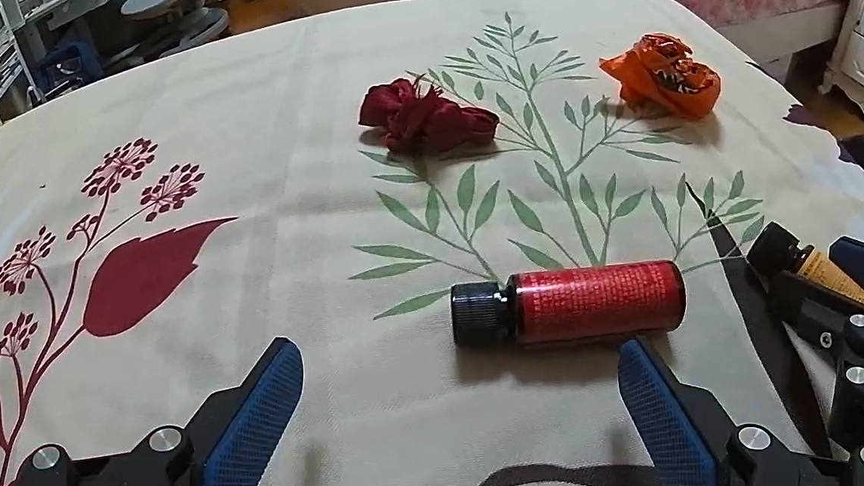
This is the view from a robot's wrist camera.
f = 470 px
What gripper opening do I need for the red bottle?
approximately 2.1 cm

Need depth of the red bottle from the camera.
approximately 12.7 cm

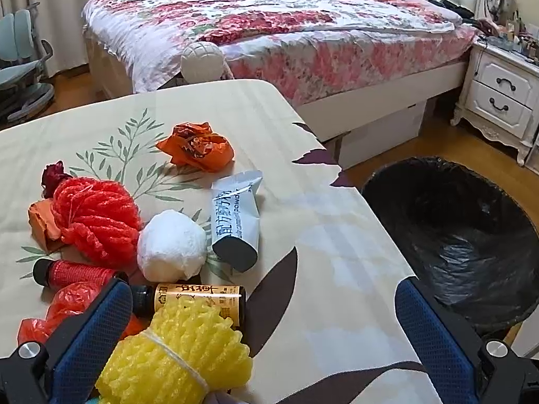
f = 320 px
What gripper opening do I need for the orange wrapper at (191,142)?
approximately 5.5 cm

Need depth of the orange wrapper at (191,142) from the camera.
approximately 26.8 cm

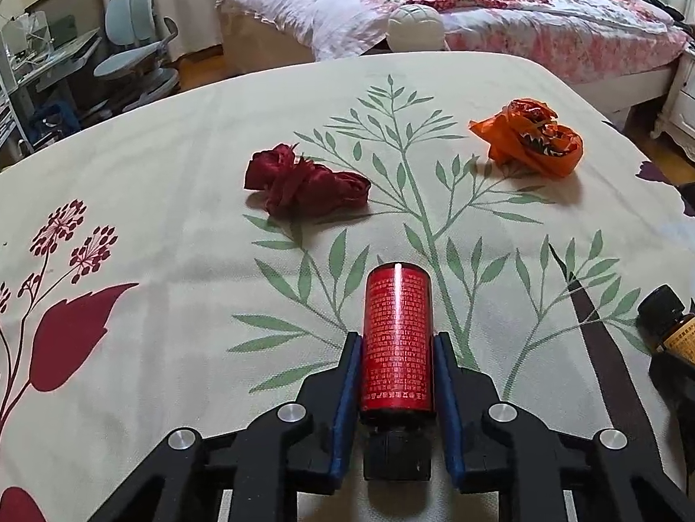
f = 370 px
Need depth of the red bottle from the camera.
approximately 9.2 cm

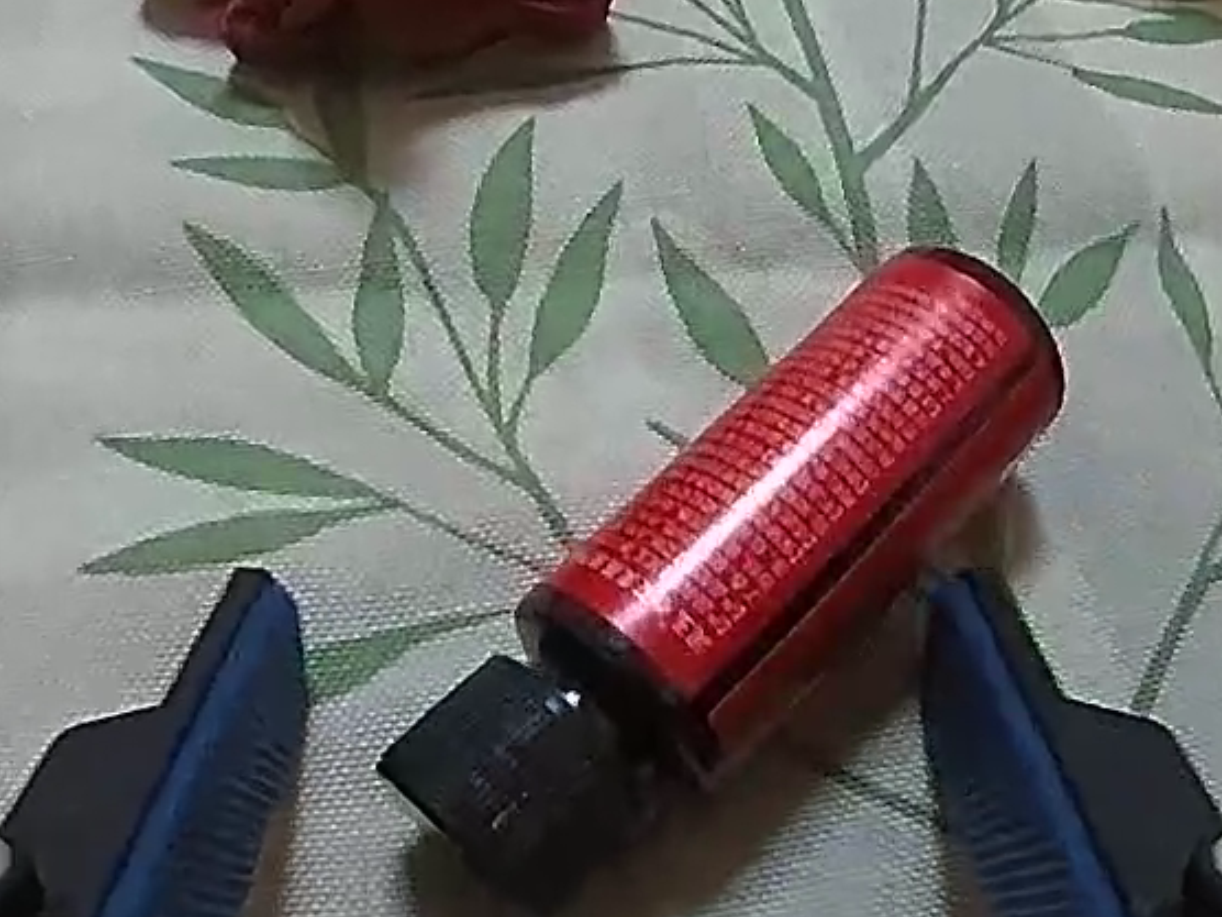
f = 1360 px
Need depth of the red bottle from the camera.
approximately 10.5 cm

